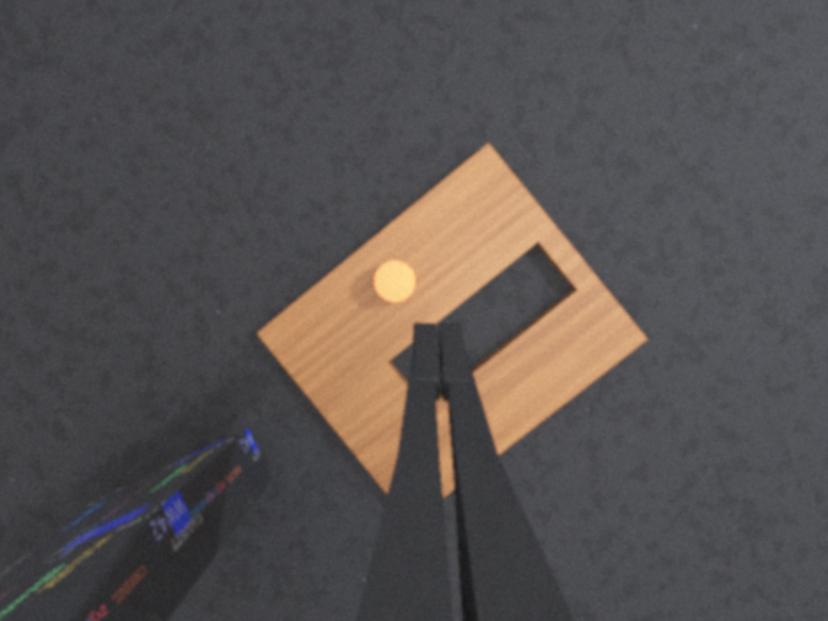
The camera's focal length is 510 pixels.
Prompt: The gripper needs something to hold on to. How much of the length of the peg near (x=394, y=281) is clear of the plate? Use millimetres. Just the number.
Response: 14

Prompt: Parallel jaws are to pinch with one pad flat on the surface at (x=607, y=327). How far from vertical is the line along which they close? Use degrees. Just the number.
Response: 0

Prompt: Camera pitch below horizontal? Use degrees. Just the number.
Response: 85

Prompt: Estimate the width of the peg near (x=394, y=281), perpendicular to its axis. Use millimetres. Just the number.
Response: 20

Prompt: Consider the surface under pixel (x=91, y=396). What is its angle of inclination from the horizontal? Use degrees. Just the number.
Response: 0

